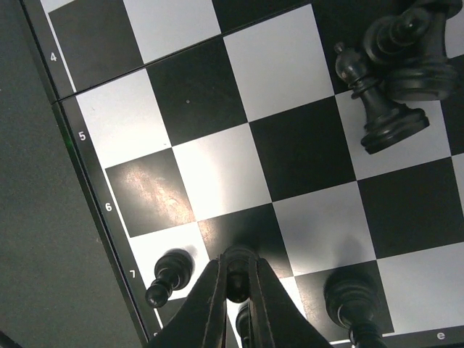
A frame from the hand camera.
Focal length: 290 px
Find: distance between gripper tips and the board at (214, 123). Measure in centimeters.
5.4 cm
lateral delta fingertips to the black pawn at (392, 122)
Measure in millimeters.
45 mm right
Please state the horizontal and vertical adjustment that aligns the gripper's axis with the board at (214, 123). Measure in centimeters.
0.9 cm left, 4.2 cm up
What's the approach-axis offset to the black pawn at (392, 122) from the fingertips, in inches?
0.4 in
